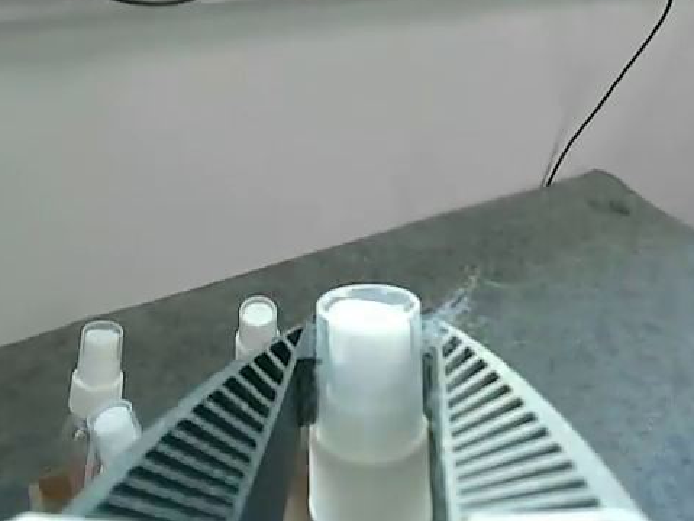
(1) How much further from the camera does the white wall at (239,145) appear to be than the point at (87,414)? Give it in centimetres.
Solution: 19.9
(2) From this vantage point, how far off is the point at (657,330)? Give it in centimetres.
Solution: 55.1
(3) is the camera less than 110 cm away from the point at (135,298)
Return a boolean.
Solution: True
(4) Would you say the point at (523,348) or the point at (12,261) is farther from the camera?
Solution: point at (523,348)
(5) Which is at less depth: the point at (344,274) or the point at (7,145)?
Solution: point at (7,145)
